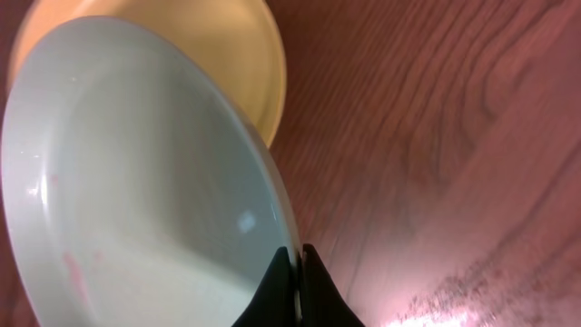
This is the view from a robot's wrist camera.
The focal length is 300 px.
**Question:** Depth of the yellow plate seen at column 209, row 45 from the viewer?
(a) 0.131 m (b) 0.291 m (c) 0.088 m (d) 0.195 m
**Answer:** (d)

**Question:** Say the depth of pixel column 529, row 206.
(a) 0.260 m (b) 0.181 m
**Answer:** (b)

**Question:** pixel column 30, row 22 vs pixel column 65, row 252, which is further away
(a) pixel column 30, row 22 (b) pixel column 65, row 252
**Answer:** (a)

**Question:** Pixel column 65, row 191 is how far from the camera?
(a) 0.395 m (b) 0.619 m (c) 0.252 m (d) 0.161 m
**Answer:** (d)

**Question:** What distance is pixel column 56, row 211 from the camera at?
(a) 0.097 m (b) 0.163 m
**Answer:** (b)

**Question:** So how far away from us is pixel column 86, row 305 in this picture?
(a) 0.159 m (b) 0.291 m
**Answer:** (a)

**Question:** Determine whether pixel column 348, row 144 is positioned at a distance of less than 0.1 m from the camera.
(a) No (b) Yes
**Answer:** (a)

